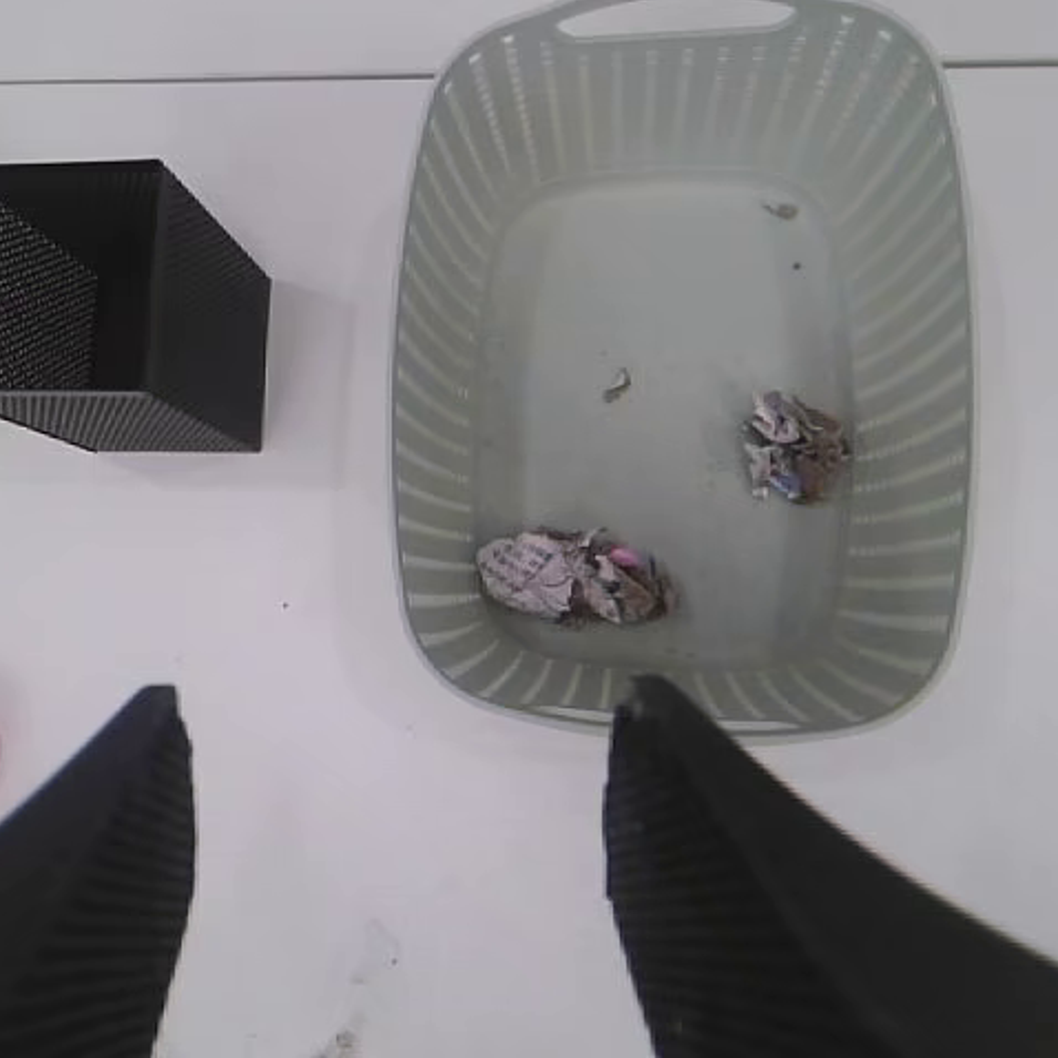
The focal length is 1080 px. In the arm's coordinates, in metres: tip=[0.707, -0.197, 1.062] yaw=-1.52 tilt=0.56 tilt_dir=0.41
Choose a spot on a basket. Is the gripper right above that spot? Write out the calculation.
Basket: at (443, 330)
Where the gripper would land: (538, 622)
Error right in the picture ≈ -0.028 m
Error up in the picture ≈ 0.100 m
Picture right, in the arm's axes = (cos(yaw), sin(yaw)) = (cos(-1.52), sin(-1.52)) = (0.051, -0.999)
Picture up, in the arm's axes = (-sin(yaw), cos(yaw)) = (0.999, 0.051)
Move = error right × picture right + error up × picture up = -0.028 × (0.051, -0.999) + 0.100 × (0.999, 0.051) = (0.098, 0.033) m
Target = tip + move = (0.707, -0.197) + (0.098, 0.033) = (0.805, -0.164) m
Length of the move = √(0.098² + 0.033²) = 0.103 m
Lined up (within 0.02 m)? 0.103 ≥ 0.02, so no
